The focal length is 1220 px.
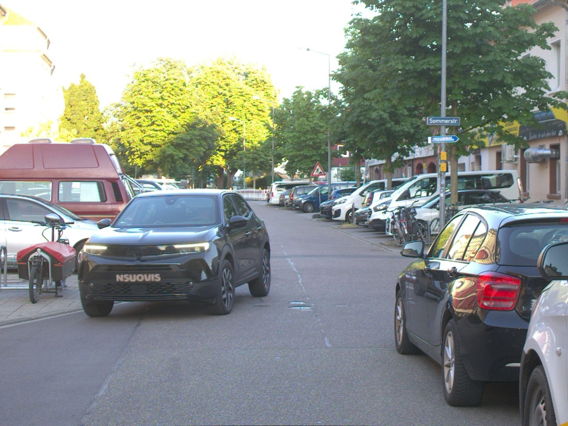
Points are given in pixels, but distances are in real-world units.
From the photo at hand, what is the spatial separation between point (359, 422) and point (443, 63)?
24673 mm

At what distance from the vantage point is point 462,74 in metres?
32.9

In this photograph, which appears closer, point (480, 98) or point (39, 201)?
point (39, 201)

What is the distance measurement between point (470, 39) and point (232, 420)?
25629 mm

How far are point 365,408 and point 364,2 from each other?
27.0 m

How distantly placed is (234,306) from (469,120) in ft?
54.2

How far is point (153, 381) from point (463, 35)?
23611 millimetres

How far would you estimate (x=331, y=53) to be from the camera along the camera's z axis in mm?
61431

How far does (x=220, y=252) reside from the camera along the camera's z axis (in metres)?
14.4

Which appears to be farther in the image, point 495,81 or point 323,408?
point 495,81

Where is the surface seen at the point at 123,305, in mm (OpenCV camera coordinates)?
(-1978, 1139, 14985)

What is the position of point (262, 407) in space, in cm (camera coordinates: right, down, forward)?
(-15, 138, 868)

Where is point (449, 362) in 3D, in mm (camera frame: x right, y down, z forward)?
(1399, 1256, 10325)

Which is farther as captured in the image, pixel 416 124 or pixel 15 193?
pixel 416 124

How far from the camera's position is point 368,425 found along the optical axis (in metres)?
8.02

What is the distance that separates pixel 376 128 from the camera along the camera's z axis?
48228 millimetres

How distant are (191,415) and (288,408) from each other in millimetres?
715

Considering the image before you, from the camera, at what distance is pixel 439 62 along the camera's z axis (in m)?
31.9

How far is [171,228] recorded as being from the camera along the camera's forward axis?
49.4ft

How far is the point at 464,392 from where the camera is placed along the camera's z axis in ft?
27.3

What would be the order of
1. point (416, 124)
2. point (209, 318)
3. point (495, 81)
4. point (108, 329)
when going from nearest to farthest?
point (108, 329), point (209, 318), point (495, 81), point (416, 124)

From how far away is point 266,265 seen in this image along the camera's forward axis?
1617 centimetres

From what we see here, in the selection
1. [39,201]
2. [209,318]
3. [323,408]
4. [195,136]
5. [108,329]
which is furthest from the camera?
[195,136]
